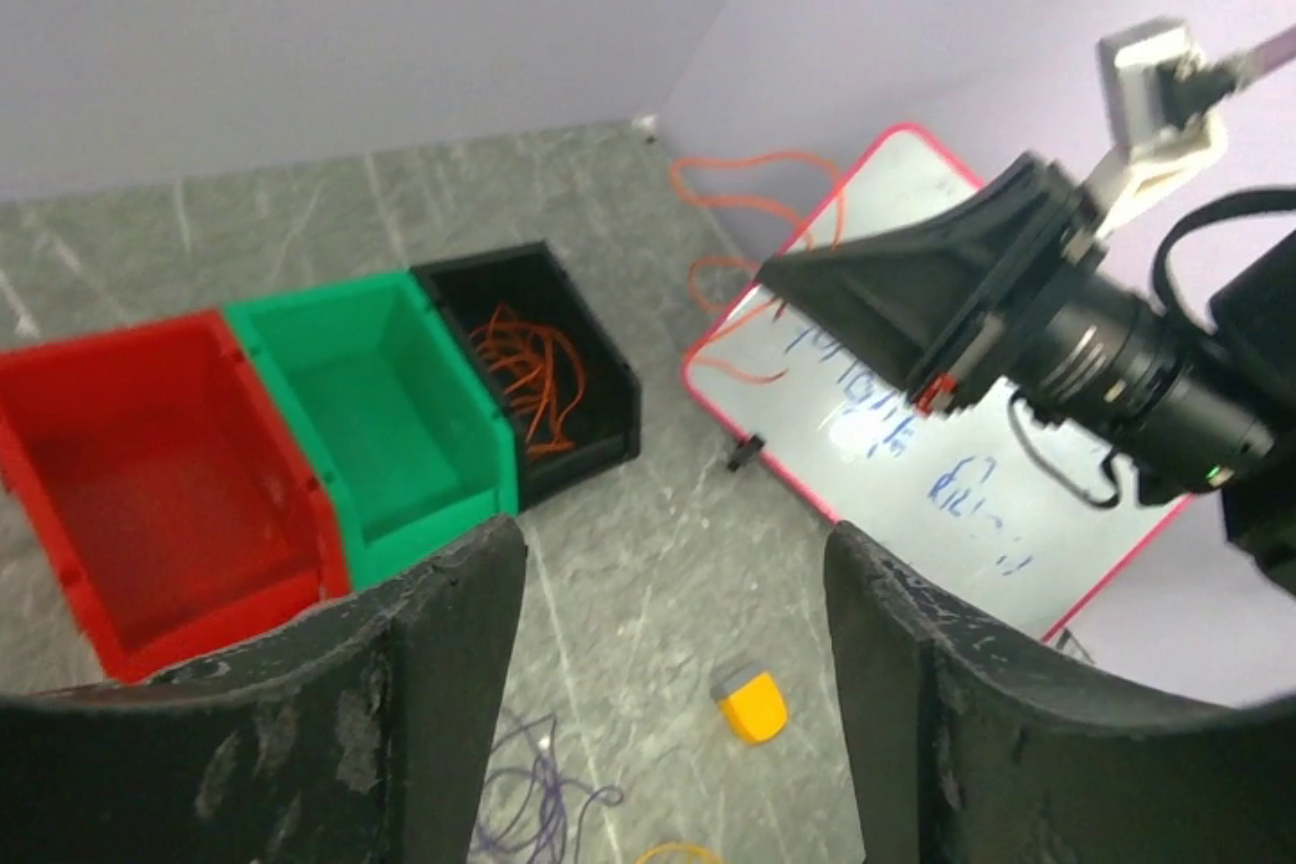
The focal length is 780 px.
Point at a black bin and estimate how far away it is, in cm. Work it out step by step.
Pixel: (517, 278)
Opposite edges: (490, 252), (593, 474)
Apparent size = sqrt((593 - 490)^2 + (474 - 252)^2) = 245 px
Real size ≈ 18.2 cm
Distance = focal length * real size / apparent size = 780 * 18.2 / 245 = 57.9 cm
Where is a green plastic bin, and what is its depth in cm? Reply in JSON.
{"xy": [395, 418], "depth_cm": 55.8}
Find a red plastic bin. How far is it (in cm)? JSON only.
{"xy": [157, 476], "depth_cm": 46.1}
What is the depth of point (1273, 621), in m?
0.715
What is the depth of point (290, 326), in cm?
48.9
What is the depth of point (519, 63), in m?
0.695
